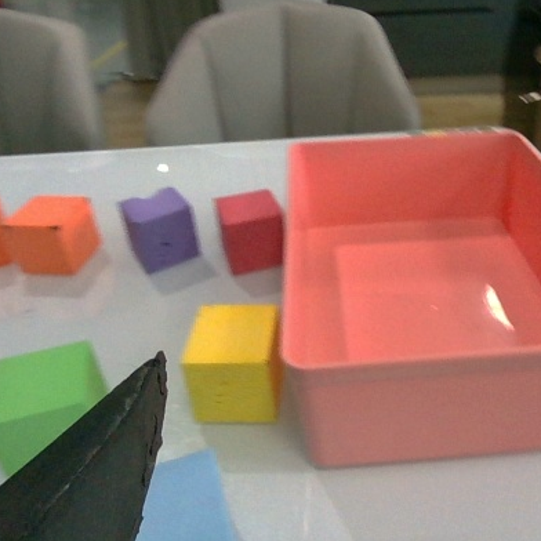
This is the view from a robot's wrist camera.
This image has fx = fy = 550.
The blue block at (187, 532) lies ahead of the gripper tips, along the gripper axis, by 9 centimetres.
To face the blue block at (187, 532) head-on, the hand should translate 8 centimetres left and 20 centimetres down.
